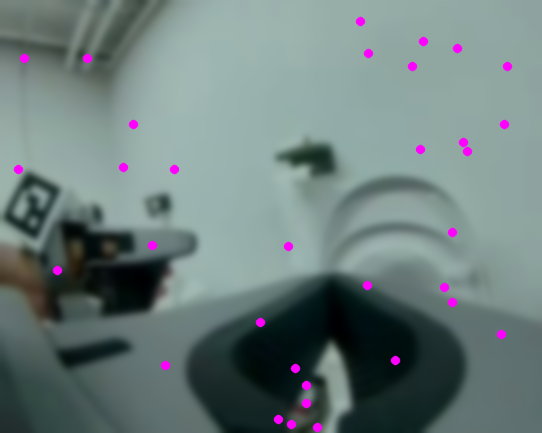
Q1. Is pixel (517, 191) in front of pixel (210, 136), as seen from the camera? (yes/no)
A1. Yes

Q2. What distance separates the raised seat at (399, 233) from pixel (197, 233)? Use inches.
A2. 45.3 inches

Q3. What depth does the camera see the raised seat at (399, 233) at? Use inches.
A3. 14.5 inches

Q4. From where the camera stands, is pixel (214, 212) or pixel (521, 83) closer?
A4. Pixel (521, 83)

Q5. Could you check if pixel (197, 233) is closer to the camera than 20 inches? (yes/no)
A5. No

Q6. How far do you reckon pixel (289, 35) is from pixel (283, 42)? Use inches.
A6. 1.5 inches

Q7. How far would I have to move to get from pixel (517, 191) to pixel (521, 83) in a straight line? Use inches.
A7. 12.0 inches

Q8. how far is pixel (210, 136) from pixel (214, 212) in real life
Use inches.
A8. 15.0 inches

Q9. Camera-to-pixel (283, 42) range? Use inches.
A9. 28.4 inches

